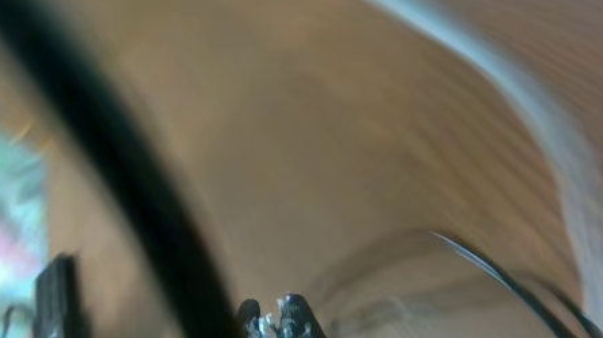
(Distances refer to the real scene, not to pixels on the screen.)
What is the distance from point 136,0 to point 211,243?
0.537 m

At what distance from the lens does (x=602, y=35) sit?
309 mm

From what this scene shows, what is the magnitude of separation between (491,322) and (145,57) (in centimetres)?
65.1

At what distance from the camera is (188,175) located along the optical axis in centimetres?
49.9

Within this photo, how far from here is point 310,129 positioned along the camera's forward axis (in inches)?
16.59

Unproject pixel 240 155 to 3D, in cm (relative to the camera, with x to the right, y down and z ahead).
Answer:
(-6.5, -1.4, 46.3)

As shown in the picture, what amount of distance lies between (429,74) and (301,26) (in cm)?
19.0

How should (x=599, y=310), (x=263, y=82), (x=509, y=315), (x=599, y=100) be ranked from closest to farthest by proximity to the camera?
(x=599, y=310)
(x=509, y=315)
(x=599, y=100)
(x=263, y=82)

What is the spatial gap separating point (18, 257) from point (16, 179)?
21.6 cm

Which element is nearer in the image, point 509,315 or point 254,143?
point 509,315

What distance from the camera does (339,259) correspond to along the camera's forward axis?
33.9 cm

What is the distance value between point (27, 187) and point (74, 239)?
1.293ft

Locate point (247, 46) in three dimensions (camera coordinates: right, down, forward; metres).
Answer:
(-0.069, -0.154, 0.551)

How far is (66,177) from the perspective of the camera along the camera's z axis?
2.271ft

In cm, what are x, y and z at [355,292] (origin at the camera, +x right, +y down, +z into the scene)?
(3.8, 9.0, 31.9)

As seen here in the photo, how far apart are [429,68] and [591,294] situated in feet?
0.679

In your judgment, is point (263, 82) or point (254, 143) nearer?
point (254, 143)

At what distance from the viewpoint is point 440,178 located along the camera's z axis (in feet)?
1.066

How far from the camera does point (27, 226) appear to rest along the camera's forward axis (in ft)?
3.030

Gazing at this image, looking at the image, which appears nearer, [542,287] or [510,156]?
[542,287]

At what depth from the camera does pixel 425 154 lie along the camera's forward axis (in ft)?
1.118

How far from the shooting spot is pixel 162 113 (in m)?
0.600

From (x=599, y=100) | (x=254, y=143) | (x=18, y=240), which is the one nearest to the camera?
(x=599, y=100)
